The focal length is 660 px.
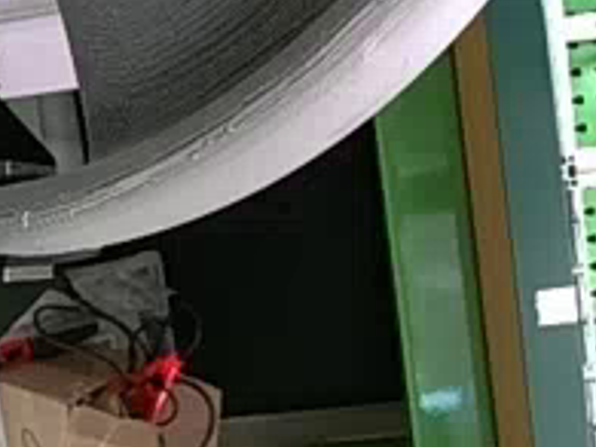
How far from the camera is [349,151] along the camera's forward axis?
124.6 cm

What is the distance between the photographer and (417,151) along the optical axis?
0.465 metres

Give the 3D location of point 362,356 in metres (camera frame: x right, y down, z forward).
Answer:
(0.126, 0.259, 1.287)

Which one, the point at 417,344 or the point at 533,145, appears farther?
the point at 417,344

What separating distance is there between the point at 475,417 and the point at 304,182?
0.823 metres

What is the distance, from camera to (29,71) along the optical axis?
0.910 meters

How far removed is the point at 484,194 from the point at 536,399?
15.7 cm

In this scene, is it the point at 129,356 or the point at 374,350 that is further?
the point at 374,350

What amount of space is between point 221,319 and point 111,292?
13.10 inches

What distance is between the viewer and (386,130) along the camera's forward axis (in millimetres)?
466

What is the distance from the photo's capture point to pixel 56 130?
119.7cm

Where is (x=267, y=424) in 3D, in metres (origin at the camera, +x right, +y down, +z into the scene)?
(-0.060, 0.399, 1.320)

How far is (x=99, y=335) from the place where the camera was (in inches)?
36.55

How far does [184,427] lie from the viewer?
2.827 ft

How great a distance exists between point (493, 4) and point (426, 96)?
129 millimetres

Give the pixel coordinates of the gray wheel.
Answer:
(279, 123)

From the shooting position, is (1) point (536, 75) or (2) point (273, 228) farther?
(2) point (273, 228)

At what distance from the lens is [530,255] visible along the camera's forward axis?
339 millimetres
